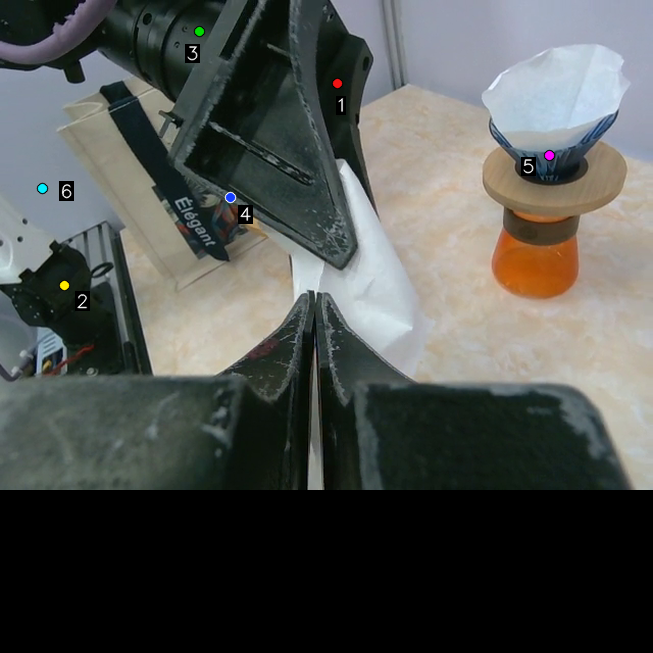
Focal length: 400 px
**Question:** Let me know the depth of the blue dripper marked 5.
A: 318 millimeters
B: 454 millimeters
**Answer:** A

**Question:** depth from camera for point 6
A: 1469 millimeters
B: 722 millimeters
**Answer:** B

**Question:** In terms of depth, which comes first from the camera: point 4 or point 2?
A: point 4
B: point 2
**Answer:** A

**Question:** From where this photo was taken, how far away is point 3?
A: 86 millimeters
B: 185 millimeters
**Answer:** B

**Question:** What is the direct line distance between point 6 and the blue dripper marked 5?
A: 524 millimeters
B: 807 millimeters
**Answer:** B

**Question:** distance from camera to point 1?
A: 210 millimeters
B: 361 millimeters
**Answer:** A

